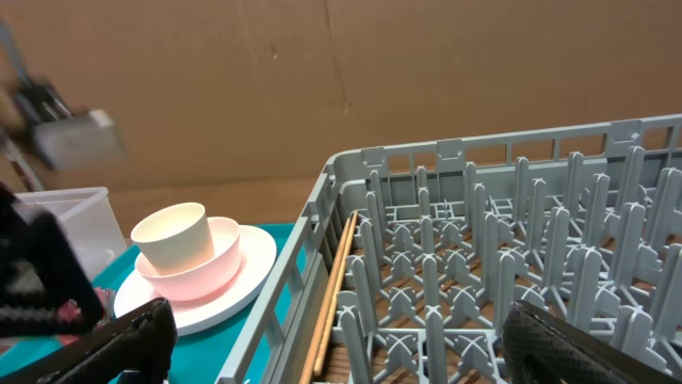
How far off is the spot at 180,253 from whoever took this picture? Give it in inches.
14.3 in

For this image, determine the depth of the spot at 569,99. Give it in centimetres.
51.3 cm

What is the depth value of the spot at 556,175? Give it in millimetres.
412 mm

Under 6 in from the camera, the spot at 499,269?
No

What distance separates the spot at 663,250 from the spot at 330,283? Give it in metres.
0.323 m

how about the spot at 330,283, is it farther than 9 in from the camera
Yes

